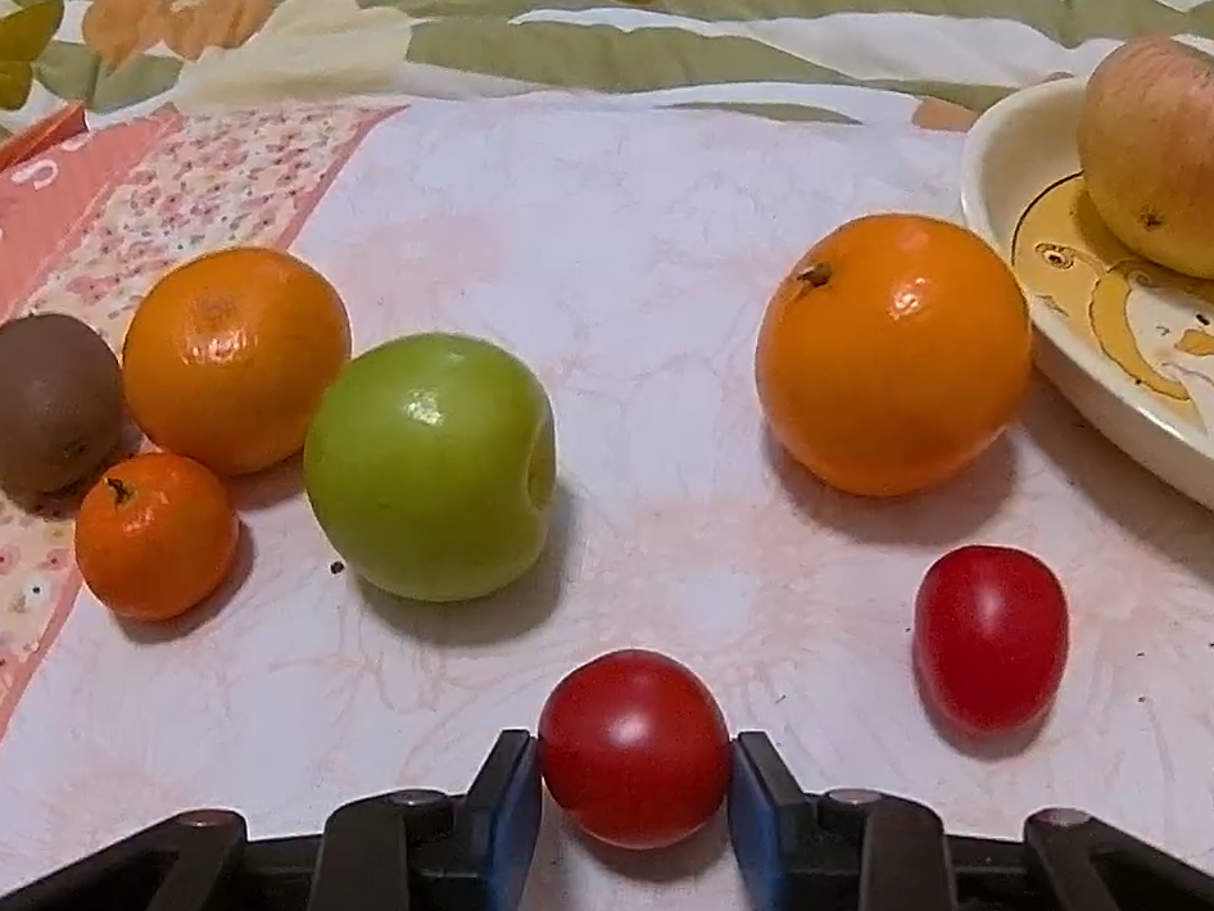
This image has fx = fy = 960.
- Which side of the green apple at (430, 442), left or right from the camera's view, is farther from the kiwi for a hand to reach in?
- right
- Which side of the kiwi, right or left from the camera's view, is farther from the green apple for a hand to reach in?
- left
